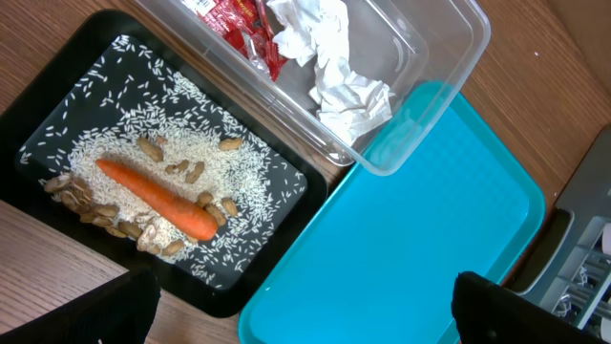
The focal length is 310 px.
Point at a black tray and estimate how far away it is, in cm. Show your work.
Position in the image: (109, 24)
Edge pixels: (34, 80), (267, 275)
Size in pixels = √((267 - 34)² + (275 - 80)²) = 304 px
True size ≈ 28.8 cm
Depth = focal length · true size / size in pixels = 310 · 28.8 / 304 = 29.4 cm
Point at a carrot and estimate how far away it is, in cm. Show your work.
Position in the image: (187, 216)
Edge pixels: (102, 160), (214, 234)
Size in pixels = √((214 - 102)² + (234 - 160)²) = 134 px
True size ≈ 12.8 cm
Depth = focal length · true size / size in pixels = 310 · 12.8 / 134 = 29.6 cm
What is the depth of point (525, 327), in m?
0.065
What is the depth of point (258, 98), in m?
0.340
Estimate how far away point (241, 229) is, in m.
0.352
